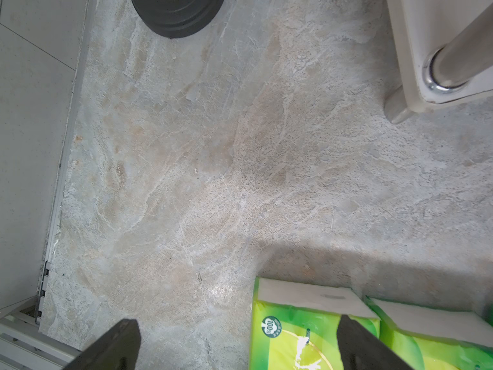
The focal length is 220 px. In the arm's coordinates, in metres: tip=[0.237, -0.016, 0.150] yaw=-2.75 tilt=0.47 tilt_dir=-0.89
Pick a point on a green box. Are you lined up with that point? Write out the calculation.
Green box: at (296, 311)
Going straight down, the gripper lands at: (258, 249)
Error right in the image ~ 0.034 m
Error up in the image ~ -0.031 m
Image right, in the arm's axes = (cos(yaw), sin(yaw)) = (cos(-2.75), sin(-2.75)) = (-0.924, -0.382)
Image up, in the arm's axes = (-sin(yaw), cos(yaw)) = (0.382, -0.924)
Move = error right * image right + error up * image up = 0.034 * (-0.924, -0.382) + (-0.031) * (0.382, -0.924) = (-0.043, 0.016) m
Target = tip + move = (0.237, -0.016) + (-0.043, 0.016) = (0.194, 0.000) m
Length of the move = sqrt((-0.043)**2 + 0.016**2) = 0.046 m
Lined up (within 0.02 m)? 0.046 >= 0.02, so no
